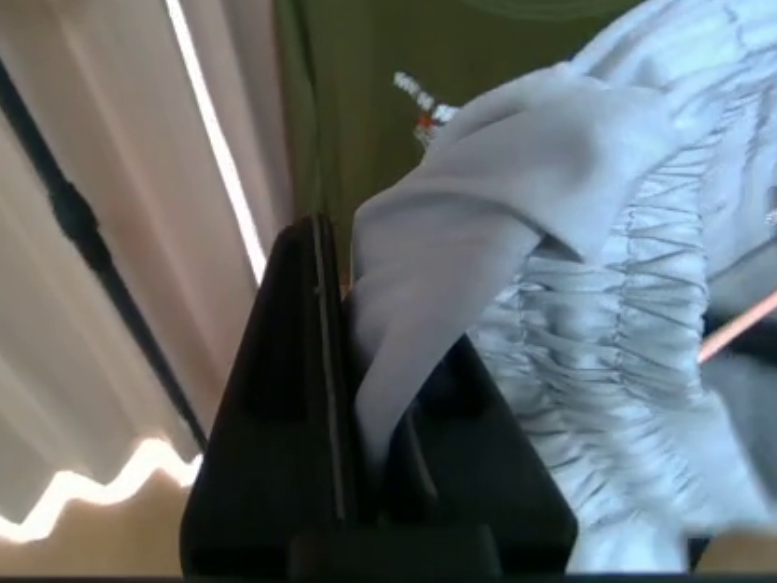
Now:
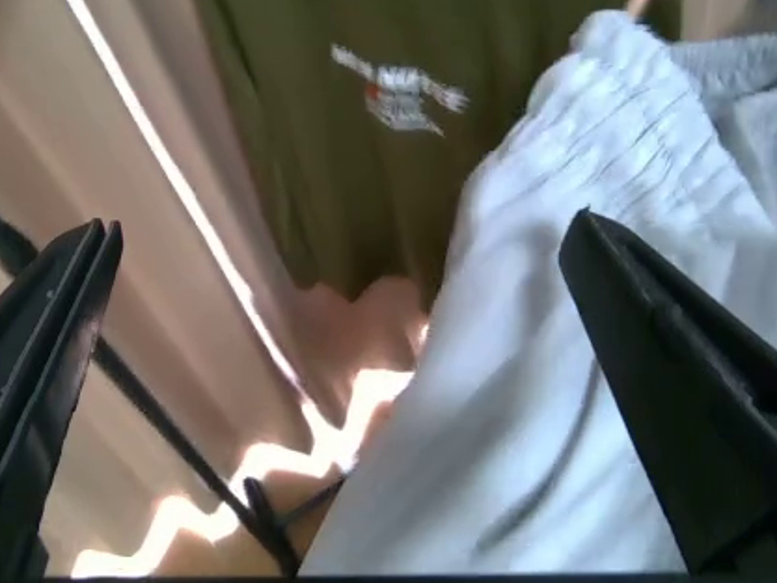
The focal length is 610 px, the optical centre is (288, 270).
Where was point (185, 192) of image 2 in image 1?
[227, 169]
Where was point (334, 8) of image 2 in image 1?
[404, 37]
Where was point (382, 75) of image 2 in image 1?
[441, 111]
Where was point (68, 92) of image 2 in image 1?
[139, 58]
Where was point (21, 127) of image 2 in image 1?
[88, 80]
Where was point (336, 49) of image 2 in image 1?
[399, 74]
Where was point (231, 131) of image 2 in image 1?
[282, 120]
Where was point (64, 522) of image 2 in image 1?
[54, 442]
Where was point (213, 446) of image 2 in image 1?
[202, 399]
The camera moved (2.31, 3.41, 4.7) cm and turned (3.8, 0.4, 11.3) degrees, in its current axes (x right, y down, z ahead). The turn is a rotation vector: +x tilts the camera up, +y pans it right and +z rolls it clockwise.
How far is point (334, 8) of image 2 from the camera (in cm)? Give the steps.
Match in image 1: (404, 37)
Lens distortion: small
Corrected for the turn = (404, 37) rotated by (-3.8, -0.4, -11.3) degrees = (354, 65)
Parallax in y = 65 - 8 = 57 px
Pixels from centre = 65 - 270 = -205 px
Depth = (focal length * move down - pixels from centre * move ahead) / parallax = (610 * 3.41 - (-205) * 4.7) / 57 = (2080.1 - (-963.5)) / 57 = 3043.6 / 57 = 53.4 cm
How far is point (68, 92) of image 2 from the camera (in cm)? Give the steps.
Match in image 1: (139, 58)
Lens distortion: small
Corrected for the turn = (139, 58) rotated by (-3.8, -0.4, -11.3) degrees = (103, 135)
Parallax in y = 135 - 92 = 43 px
Pixels from centre = 135 - 270 = -135 px
Depth = (focal length * move down - pixels from centre * move ahead) / parallax = (610 * 3.41 - (-135) * 4.7) / 43 = (2080.1 - (-634.5)) / 43 = 2714.6 / 43 = 63.1 cm
